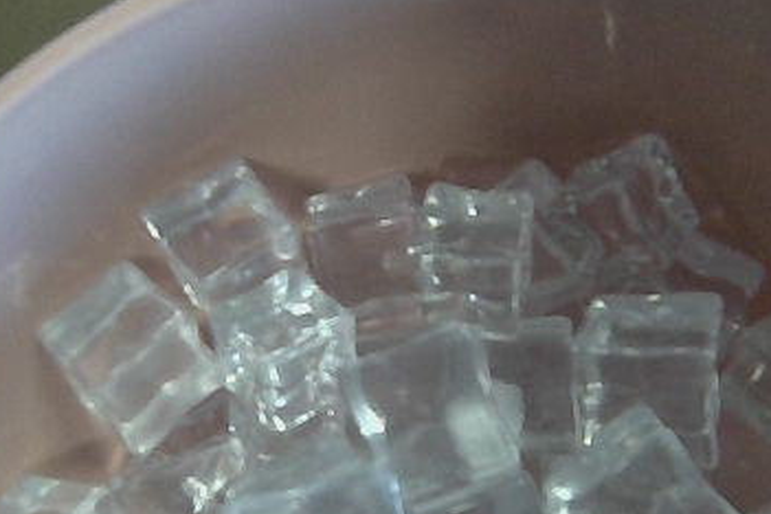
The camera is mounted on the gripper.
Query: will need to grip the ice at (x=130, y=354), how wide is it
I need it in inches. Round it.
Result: 1in
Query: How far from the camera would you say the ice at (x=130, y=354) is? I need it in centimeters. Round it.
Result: 18cm
